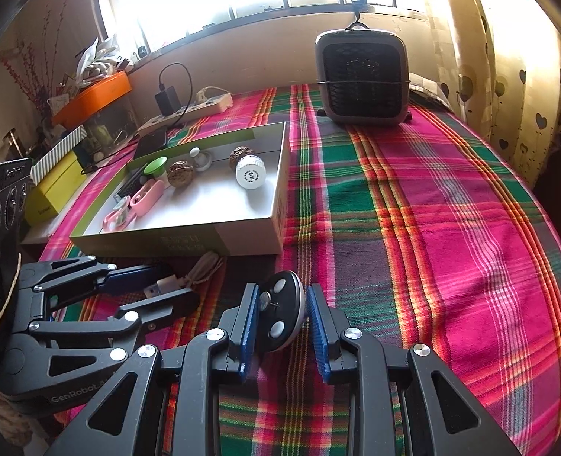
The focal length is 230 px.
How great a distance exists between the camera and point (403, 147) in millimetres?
225

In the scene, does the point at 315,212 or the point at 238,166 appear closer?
the point at 315,212

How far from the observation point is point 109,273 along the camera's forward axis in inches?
4.78

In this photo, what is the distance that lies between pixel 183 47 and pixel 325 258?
0.671 metres

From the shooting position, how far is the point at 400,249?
140 millimetres

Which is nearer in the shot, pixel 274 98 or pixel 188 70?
pixel 274 98

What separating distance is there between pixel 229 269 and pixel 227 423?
0.103 metres

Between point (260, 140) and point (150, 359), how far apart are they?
0.236 metres

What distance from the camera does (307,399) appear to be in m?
0.092

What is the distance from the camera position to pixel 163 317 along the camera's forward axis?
0.356ft

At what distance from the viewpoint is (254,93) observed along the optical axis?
494 mm

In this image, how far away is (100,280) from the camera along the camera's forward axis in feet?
0.385

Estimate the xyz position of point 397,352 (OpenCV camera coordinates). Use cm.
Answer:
(4.3, 4.6, 6.8)

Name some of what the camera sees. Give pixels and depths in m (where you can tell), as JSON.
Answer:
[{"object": "orange box", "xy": [93, 95]}, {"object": "yellow-green box", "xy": [56, 192]}, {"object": "black round disc", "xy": [283, 318], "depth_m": 0.105}]

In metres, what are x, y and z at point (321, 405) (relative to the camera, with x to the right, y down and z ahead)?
(0.020, 0.089, 0.088)

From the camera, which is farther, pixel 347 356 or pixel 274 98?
pixel 274 98

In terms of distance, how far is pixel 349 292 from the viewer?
0.129 m

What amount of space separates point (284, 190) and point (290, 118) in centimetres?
19.7
